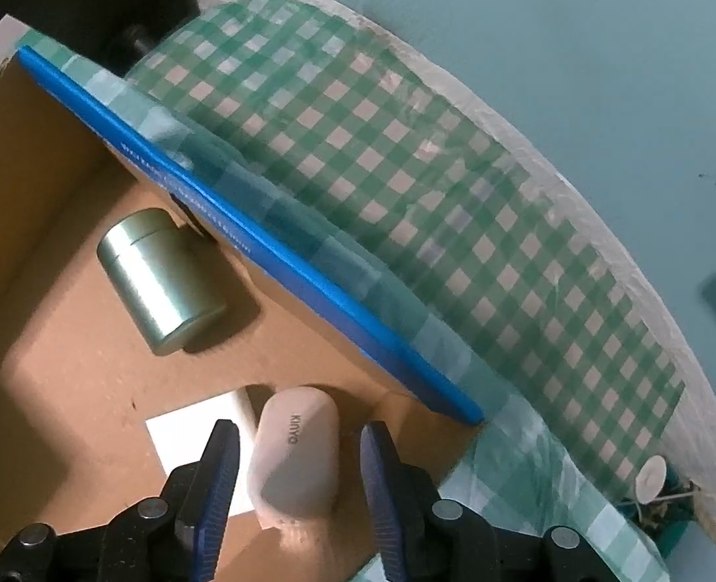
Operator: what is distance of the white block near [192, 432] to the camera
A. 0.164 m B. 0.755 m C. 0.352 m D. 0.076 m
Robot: A.
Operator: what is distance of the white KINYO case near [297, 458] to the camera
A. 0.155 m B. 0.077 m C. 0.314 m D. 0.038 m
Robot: A.
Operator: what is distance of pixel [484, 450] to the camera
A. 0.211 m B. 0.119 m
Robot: A.
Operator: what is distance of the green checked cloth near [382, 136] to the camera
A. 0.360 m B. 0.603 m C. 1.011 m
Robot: B.
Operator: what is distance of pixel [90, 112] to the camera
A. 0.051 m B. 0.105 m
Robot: B.
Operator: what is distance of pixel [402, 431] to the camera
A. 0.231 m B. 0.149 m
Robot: B.
